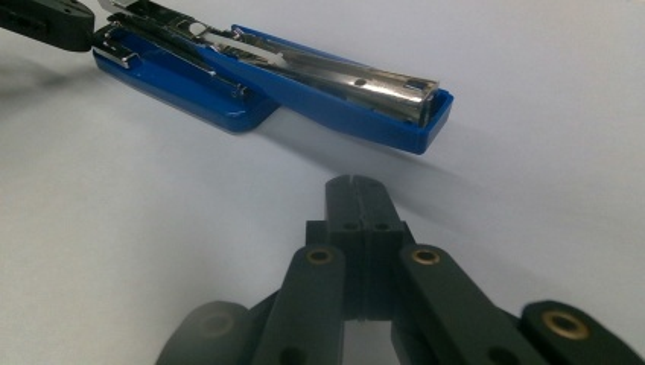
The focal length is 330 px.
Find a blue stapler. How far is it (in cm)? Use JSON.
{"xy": [227, 73], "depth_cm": 15.4}
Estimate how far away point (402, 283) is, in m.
0.066
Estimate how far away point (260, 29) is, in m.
0.221
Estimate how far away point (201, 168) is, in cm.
15.1
